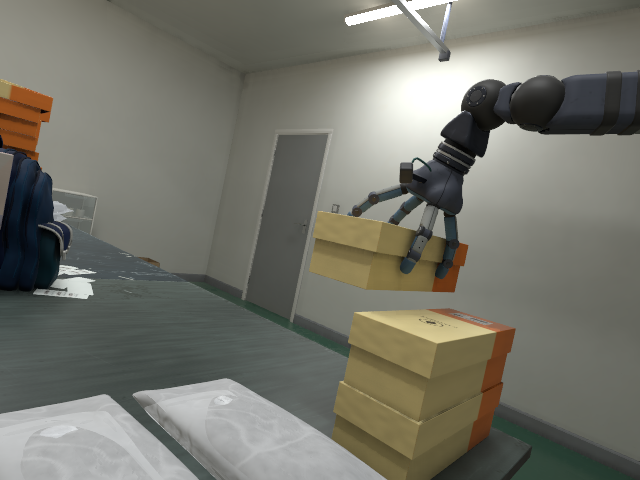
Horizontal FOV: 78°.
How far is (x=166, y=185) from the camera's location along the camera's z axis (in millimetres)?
4725

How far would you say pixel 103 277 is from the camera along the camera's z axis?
118.6 cm

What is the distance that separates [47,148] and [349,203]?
9.624 ft

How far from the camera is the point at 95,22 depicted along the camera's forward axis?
3914 millimetres

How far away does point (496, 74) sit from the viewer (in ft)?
10.04

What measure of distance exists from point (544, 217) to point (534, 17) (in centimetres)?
142.7

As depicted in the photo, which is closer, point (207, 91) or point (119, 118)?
point (119, 118)

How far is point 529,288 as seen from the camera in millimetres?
2745

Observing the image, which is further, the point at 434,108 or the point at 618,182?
the point at 434,108

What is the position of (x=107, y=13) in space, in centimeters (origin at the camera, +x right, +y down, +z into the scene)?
(-211.7, -225.7, 397.5)

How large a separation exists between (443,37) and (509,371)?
2363 mm

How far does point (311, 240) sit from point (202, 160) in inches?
75.66

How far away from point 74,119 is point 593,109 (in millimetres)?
4525

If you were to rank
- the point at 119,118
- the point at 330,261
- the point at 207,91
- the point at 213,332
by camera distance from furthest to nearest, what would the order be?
the point at 207,91 → the point at 119,118 → the point at 213,332 → the point at 330,261

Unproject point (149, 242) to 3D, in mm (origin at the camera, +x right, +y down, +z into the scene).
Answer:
(-2007, 29, 4695)

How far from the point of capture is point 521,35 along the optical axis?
2.97 meters

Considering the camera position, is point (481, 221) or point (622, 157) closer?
point (622, 157)

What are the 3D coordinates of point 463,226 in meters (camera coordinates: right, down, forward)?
(1.114, -0.105, 3.097)

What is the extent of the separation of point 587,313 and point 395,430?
2622mm

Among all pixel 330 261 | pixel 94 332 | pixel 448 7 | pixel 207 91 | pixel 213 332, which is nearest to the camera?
pixel 330 261

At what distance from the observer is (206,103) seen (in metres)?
4.91

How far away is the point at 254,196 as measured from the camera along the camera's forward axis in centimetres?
483.3

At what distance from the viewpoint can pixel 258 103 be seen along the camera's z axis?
196.32 inches
